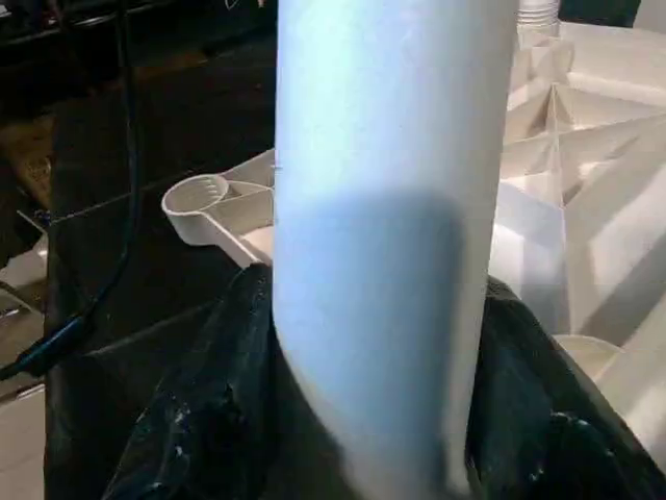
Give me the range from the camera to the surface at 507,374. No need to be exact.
roughly 3 in
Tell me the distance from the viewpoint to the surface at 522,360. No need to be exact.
roughly 3 in
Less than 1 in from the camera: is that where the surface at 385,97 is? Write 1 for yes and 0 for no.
0
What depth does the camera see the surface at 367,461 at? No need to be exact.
roughly 3 in
